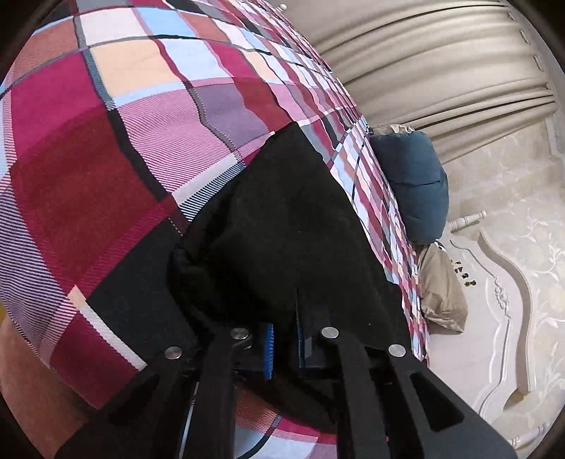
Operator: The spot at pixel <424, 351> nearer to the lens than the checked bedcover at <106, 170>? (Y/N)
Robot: N
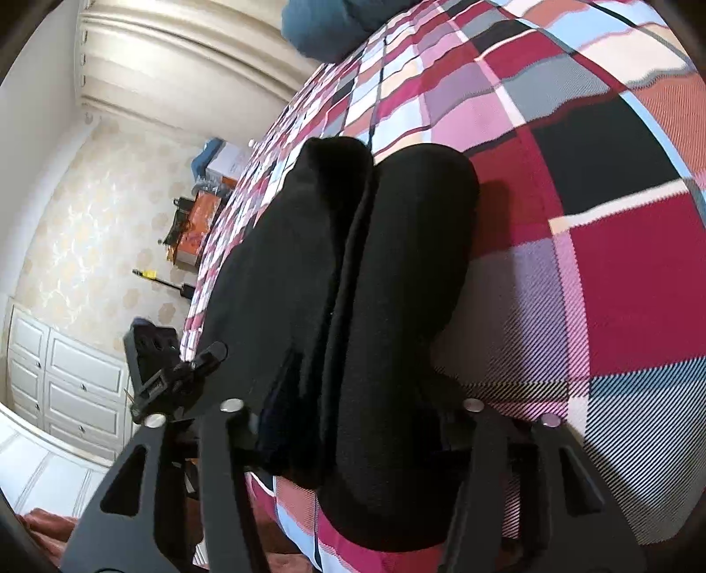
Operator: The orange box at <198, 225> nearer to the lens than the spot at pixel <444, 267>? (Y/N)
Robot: N
